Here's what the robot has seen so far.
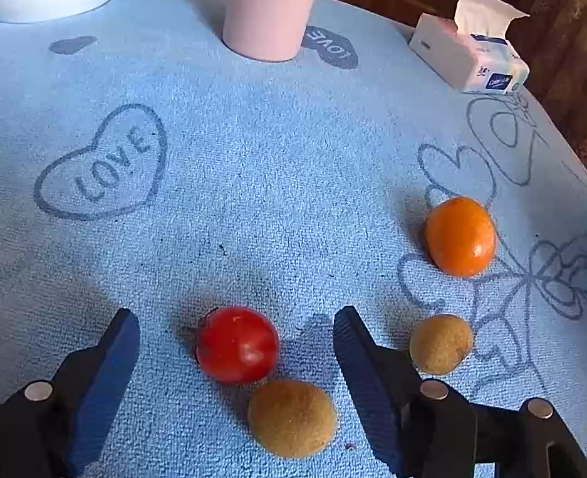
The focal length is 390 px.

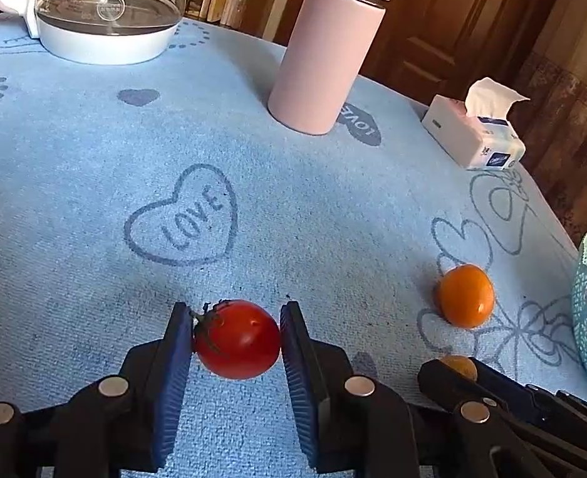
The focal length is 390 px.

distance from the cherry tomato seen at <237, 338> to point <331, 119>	26 cm.
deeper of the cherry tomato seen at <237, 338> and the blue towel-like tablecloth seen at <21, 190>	The blue towel-like tablecloth.
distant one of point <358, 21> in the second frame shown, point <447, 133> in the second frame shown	Point <447, 133> in the second frame shown.
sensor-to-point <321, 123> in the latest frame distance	32 cm.
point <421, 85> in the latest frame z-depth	122 cm.
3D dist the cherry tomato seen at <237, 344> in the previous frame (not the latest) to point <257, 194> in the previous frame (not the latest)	9 cm.
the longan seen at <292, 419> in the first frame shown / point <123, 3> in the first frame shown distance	35 cm.
